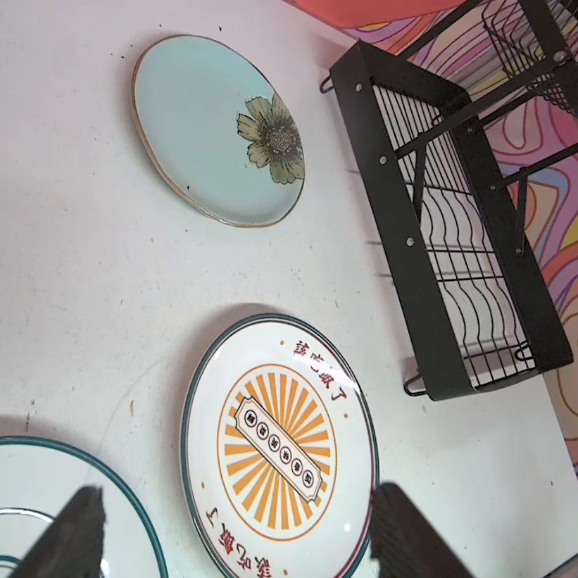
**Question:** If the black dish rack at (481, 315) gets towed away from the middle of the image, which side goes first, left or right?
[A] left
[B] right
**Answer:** B

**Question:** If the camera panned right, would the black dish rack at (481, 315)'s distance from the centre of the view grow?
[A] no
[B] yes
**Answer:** A

